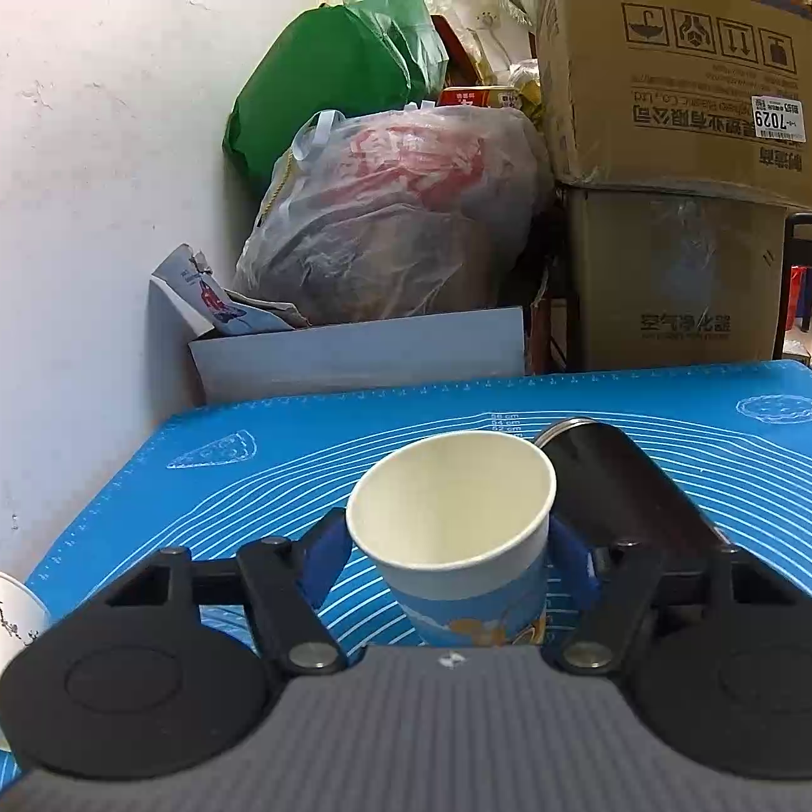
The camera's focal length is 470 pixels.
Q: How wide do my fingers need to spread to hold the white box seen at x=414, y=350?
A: roughly 6 centimetres
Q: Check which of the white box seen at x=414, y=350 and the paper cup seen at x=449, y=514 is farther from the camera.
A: I think the white box.
